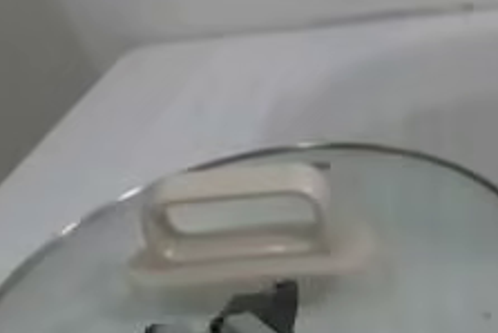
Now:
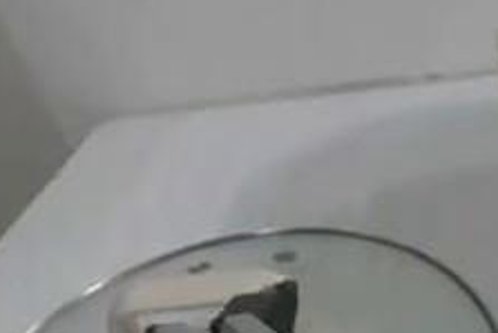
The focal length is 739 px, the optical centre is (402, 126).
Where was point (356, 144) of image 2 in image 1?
[389, 66]
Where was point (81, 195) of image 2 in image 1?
[112, 114]
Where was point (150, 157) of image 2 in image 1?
[181, 79]
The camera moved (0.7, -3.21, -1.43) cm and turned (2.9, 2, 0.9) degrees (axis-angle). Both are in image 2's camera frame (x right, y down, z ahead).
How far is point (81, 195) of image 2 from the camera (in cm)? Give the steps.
Same point in image 1: (112, 114)
Lens distortion: small
Without the rotation = (112, 114) rotated by (-2.9, -2, -0.9) degrees = (82, 156)
Shift in y = 156 - 195 = -39 px
Pixels from centre = 156 - 126 = 30 px
Depth = (focal length · move down - pixels from centre · move ahead) / shift = (739 · (-3.21) - 30 · (-1.43)) / (-39) = (-2372.19 - (-42.9)) / (-39) = -2329.29 / (-39) = 59.7 cm
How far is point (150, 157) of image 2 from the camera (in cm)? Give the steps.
Same point in image 1: (181, 79)
Lens distortion: small
Without the rotation = (181, 79) rotated by (-2.9, -2, -0.9) degrees = (153, 120)
Shift in y = 120 - 157 = -37 px
Pixels from centre = 120 - 126 = -6 px
Depth = (focal length · move down - pixels from centre · move ahead) / shift = (739 · (-3.21) - (-6) · (-1.43)) / (-37) = (-2372.19 - 8.58) / (-37) = -2380.77 / (-37) = 64.3 cm
